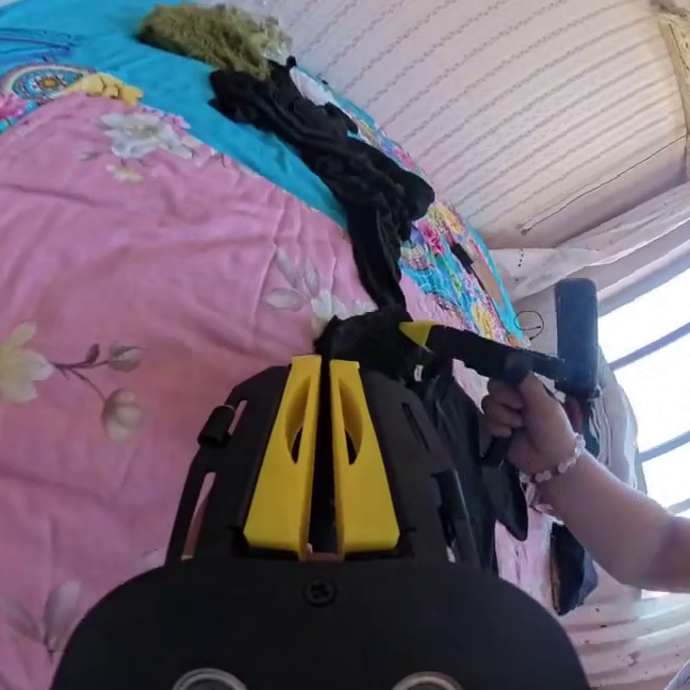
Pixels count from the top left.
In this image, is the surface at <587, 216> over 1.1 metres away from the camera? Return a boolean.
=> true
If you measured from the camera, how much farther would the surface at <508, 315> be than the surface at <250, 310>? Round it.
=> about 1.2 metres
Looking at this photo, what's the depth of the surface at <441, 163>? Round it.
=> about 1.6 metres
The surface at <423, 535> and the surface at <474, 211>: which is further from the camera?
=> the surface at <474, 211>
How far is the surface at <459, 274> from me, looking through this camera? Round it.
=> about 1.1 metres
